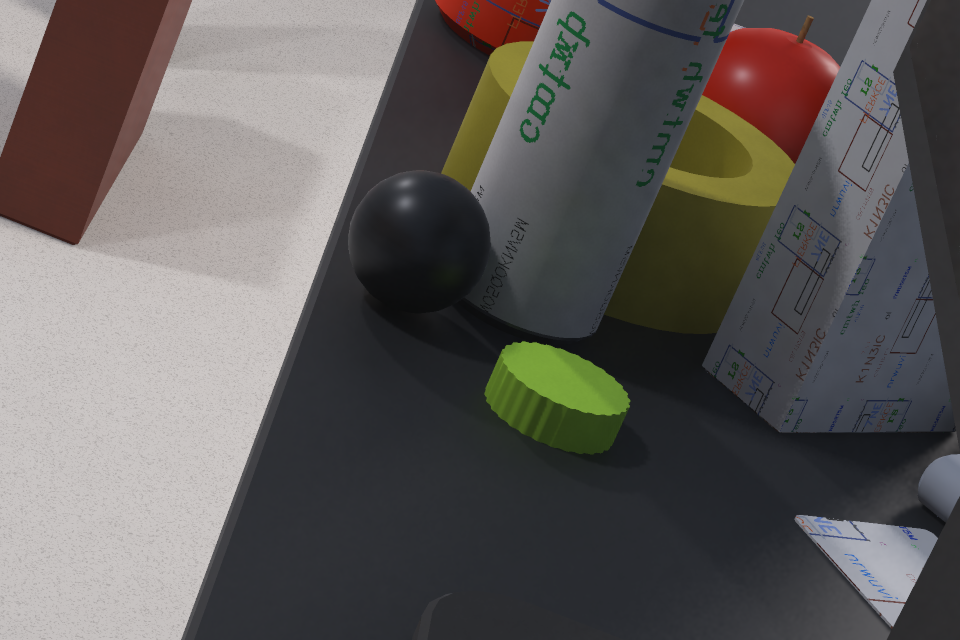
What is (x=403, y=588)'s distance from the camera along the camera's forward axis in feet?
2.601

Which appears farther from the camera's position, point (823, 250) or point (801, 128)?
point (801, 128)

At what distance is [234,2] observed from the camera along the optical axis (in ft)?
11.064

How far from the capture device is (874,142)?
0.953m

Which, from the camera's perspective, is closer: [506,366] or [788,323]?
[506,366]

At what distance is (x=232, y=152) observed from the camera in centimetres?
298.0

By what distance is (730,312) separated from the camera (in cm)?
99.5

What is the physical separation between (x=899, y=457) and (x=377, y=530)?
244mm

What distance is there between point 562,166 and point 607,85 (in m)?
0.029

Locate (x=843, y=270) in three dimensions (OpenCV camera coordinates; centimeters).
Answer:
(11.1, -1.5, 96.1)

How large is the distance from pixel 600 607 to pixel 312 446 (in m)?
0.089

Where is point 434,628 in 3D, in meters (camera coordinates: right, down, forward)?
(-0.011, 0.074, 0.758)

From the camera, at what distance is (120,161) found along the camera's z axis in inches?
109.00

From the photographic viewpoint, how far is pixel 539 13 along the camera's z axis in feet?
3.907

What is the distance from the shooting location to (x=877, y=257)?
960mm

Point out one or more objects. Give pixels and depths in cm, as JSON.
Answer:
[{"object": "ball", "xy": [419, 241], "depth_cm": 92.5}]

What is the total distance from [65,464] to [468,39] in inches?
45.29

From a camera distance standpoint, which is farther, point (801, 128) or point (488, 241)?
point (801, 128)
